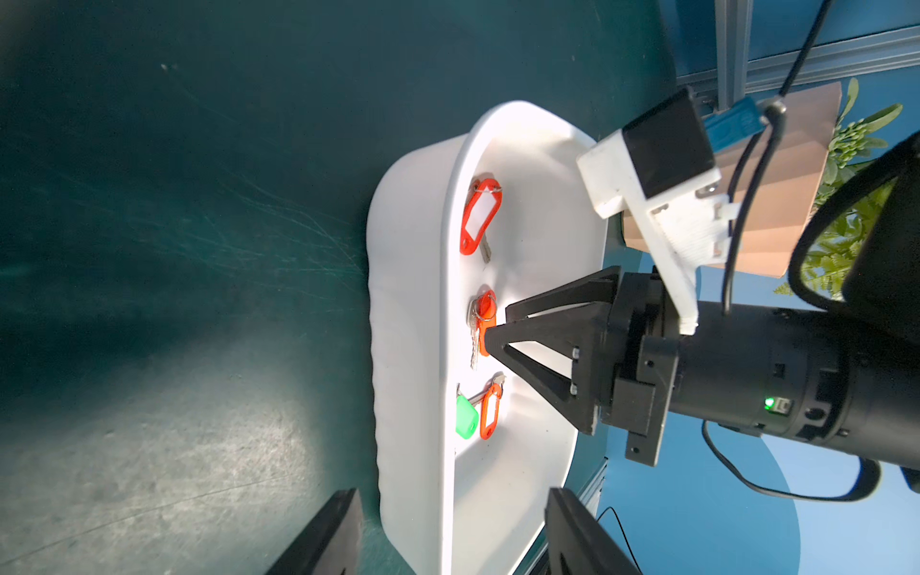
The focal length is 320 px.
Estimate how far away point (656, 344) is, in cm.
14.1
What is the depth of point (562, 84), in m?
0.262
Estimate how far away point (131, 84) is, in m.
0.089
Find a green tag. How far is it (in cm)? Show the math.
Location: (467, 416)
Endpoints: (467, 400), (467, 439)
Size in pixels = 439 − 400 = 39 px
Real size ≈ 2.9 cm
Distance from the camera = focal length × real size ÷ size in pixels = 320 × 2.9 ÷ 39 = 23.8 cm
